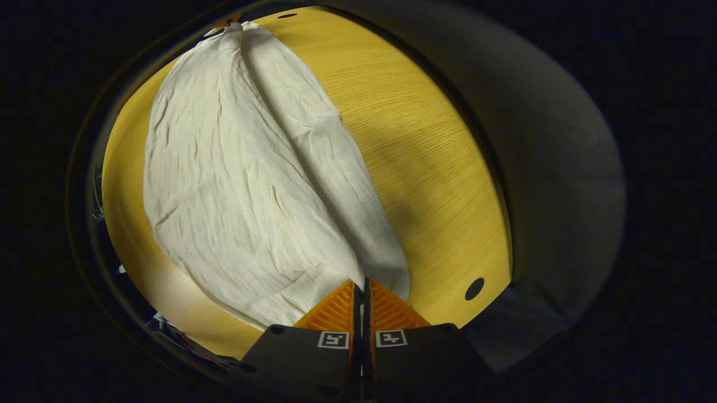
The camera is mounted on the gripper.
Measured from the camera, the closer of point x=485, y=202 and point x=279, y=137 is point x=279, y=137.
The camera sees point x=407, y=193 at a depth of 19.3 cm.
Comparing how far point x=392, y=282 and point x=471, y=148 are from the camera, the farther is point x=471, y=148.
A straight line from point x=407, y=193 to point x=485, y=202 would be 14.6 cm long.
